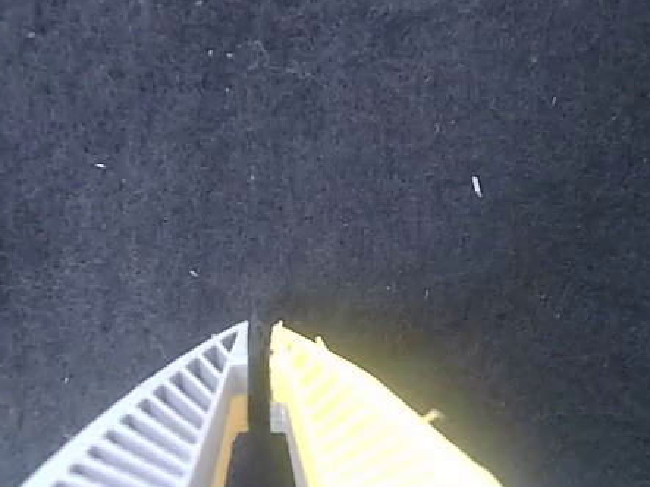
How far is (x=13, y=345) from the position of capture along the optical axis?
5.41 inches

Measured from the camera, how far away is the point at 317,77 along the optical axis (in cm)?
14.1

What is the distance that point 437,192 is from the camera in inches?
5.50

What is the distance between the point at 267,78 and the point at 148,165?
0.101 feet

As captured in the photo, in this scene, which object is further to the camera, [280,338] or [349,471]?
[280,338]

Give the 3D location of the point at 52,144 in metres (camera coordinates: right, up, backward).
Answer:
(-0.057, 0.021, -0.140)

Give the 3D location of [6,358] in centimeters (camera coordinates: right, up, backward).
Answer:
(-6.5, -2.4, -13.7)

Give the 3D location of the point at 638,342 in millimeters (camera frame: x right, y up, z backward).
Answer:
(65, -20, -138)

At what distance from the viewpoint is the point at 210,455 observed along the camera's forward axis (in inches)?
3.82

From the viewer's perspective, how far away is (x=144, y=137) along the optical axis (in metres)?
0.140

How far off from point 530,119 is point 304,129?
48mm

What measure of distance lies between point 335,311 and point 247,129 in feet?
0.139

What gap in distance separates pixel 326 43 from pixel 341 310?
0.056m

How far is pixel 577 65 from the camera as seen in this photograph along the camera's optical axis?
0.142 meters

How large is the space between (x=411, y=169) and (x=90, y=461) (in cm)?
8.4

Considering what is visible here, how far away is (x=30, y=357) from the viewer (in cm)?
13.7

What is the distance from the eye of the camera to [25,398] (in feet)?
0.448

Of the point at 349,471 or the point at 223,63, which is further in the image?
the point at 223,63

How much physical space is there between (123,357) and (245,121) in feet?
0.180

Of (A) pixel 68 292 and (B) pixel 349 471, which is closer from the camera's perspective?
(B) pixel 349 471

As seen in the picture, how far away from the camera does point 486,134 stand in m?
0.141
